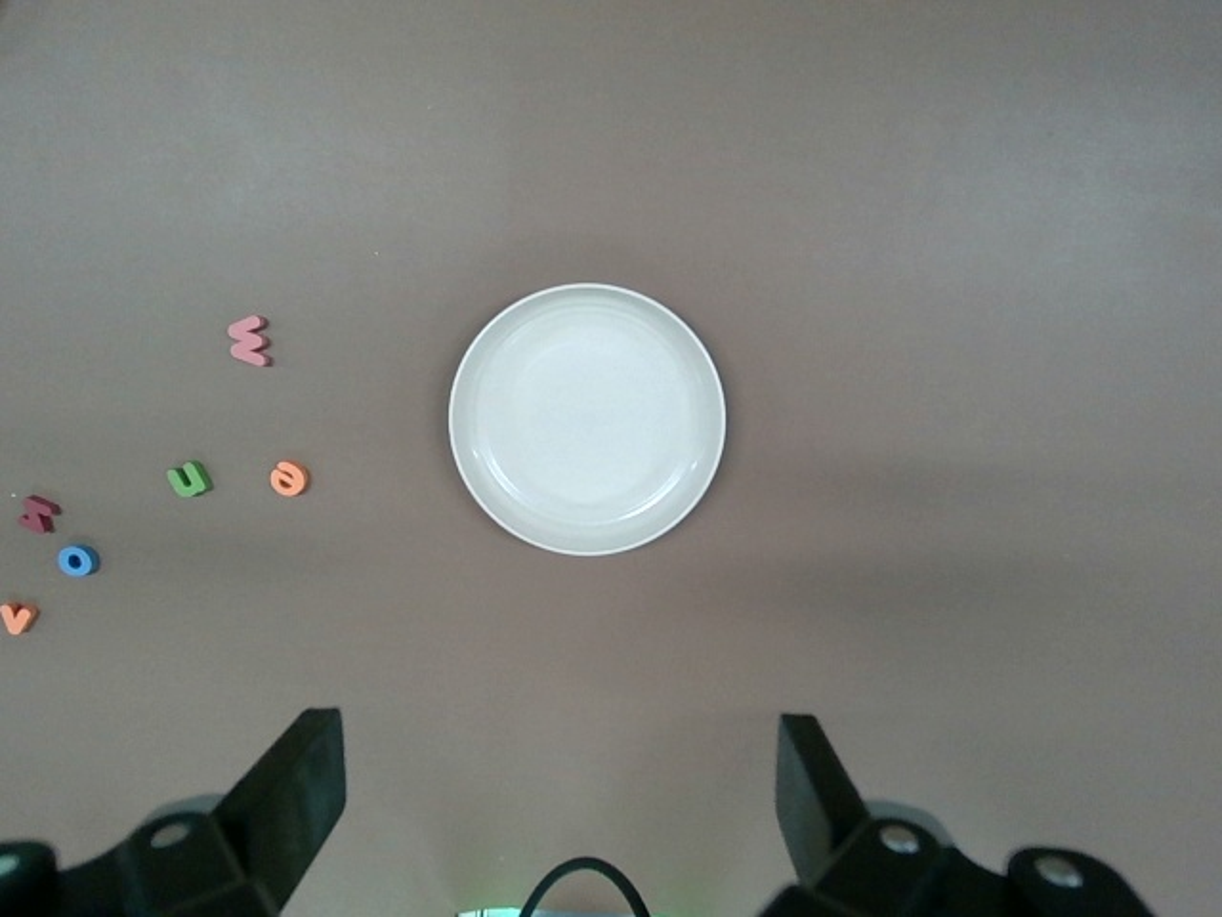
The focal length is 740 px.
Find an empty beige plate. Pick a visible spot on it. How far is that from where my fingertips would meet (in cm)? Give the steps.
Where the fingertips would meet: pixel (567, 730), depth: about 16.4 cm
Empty beige plate: pixel (587, 419), depth: about 55.1 cm
Forward = object depth - fingertip depth = 55.1 - 16.4 = 38.7 cm
Right of the fingertips: about -1.1 cm
Down from the fingertips: about -9.1 cm
Total distance = sqrt(forward^2 + right^2 + down^2) = sqrt(38.7^2 + (-1.1)^2 + (-9.1)^2) = 39.8 cm
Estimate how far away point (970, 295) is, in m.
0.534
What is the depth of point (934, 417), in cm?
55.5
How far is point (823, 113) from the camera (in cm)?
50.6
